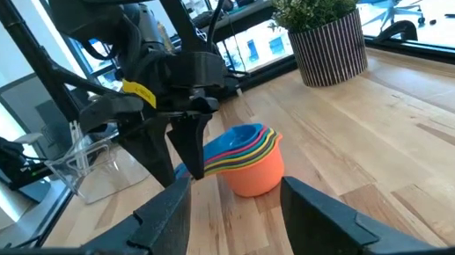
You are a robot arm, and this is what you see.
the orange cup offset from gripper (L/R) - right: 0.038 meters
TCP approach distance the orange cup - 0.211 meters
